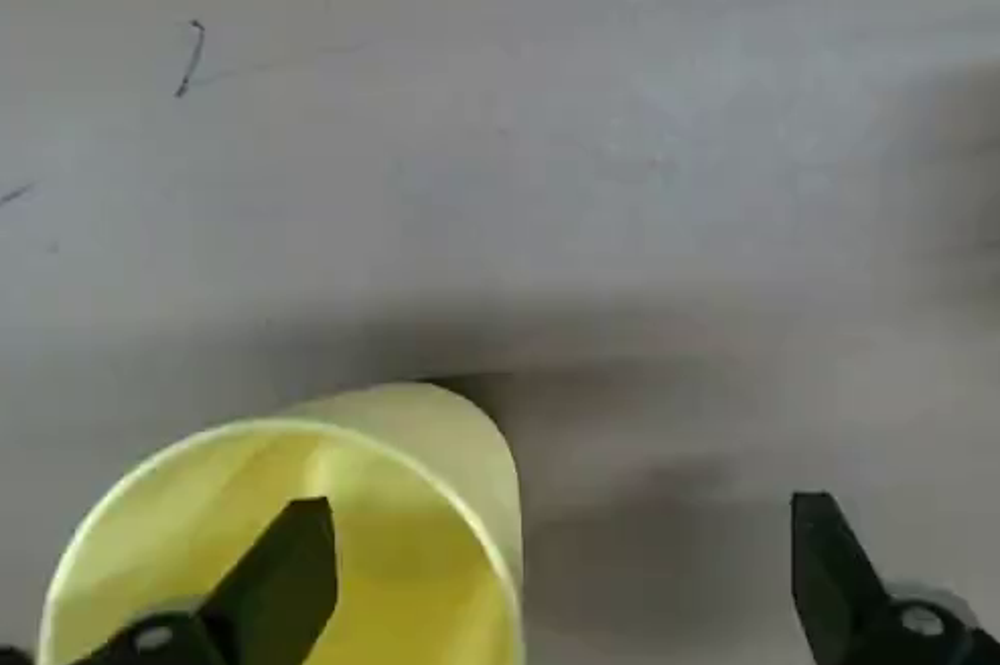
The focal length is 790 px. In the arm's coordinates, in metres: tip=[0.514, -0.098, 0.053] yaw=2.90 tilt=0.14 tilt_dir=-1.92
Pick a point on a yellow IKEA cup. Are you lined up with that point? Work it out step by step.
Yellow IKEA cup: at (408, 562)
Where the gripper would land: (578, 438)
Error right in the image ≈ -0.043 m
Error up in the image ≈ -0.029 m
Image right, in the arm's axes = (cos(yaw), sin(yaw)) = (cos(2.90), sin(2.90)) = (-0.971, 0.239)
Image up, in the arm's axes = (-sin(yaw), cos(yaw)) = (-0.239, -0.971)
Move = error right × image right + error up × image up = -0.043 × (-0.971, 0.239) + (-0.029) × (-0.239, -0.971) = (0.049, 0.018) m
New position = tip + move = (0.514, -0.098) + (0.049, 0.018) = (0.563, -0.080) m
Distance to move = √(0.049² + 0.018²) = 0.052 m
Lined up (within 0.02 m)? 0.052 ≥ 0.02, so no
